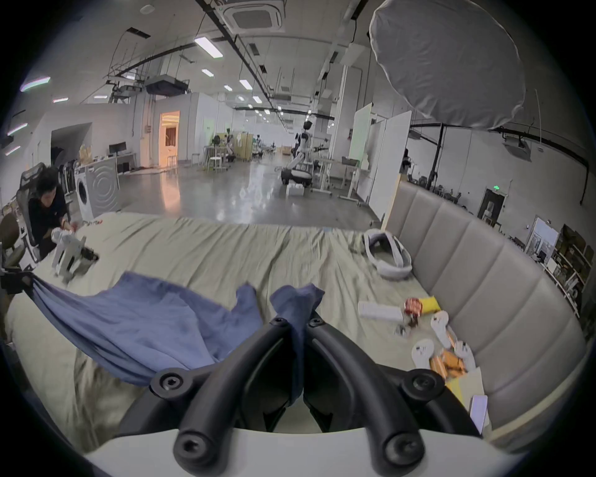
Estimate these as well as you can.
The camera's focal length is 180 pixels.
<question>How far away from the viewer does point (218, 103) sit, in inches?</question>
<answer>Close to 207.0 inches.</answer>
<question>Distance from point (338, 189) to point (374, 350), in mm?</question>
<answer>Just about 4252 millimetres.</answer>
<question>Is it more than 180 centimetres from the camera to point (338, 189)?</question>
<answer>yes</answer>
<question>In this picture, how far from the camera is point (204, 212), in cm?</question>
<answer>216.2 centimetres, roughly.</answer>
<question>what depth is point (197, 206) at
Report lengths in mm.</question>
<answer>Point (197, 206) sits about 2320 millimetres away.</answer>
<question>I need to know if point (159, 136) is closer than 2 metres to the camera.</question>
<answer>no</answer>
